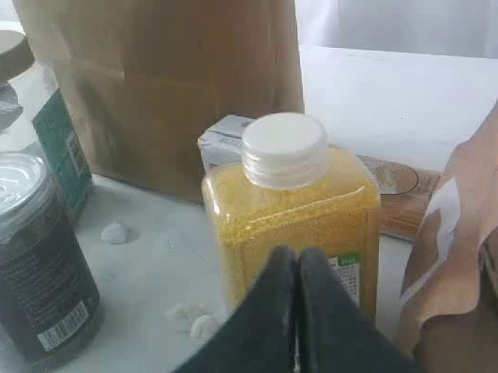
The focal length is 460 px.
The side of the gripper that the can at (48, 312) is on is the left.
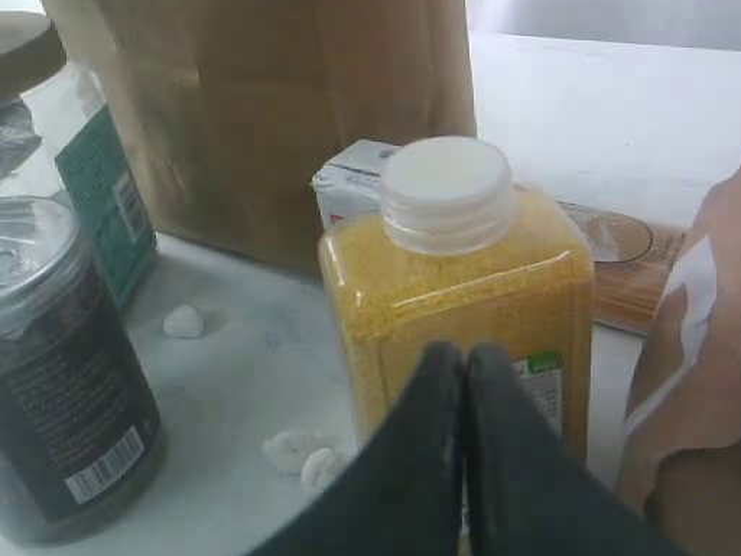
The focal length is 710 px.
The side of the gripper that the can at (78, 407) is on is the left.
